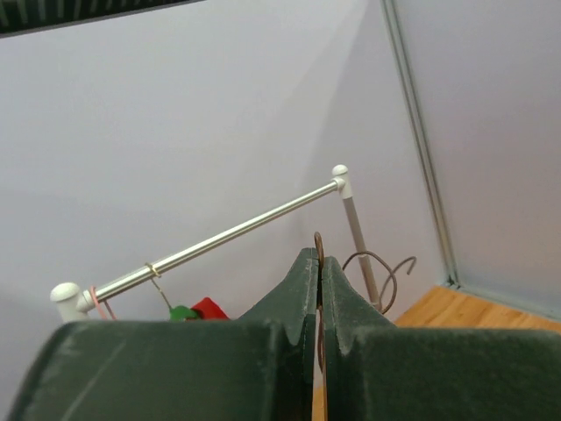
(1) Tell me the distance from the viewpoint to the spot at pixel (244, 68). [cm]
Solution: 80cm.
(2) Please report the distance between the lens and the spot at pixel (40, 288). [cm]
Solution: 67cm.
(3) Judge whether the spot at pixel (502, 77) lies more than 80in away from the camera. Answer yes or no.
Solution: No.
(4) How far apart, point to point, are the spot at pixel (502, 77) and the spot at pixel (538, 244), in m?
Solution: 0.43m.
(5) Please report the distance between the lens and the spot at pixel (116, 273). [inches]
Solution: 28in.
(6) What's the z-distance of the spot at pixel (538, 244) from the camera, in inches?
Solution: 35in.
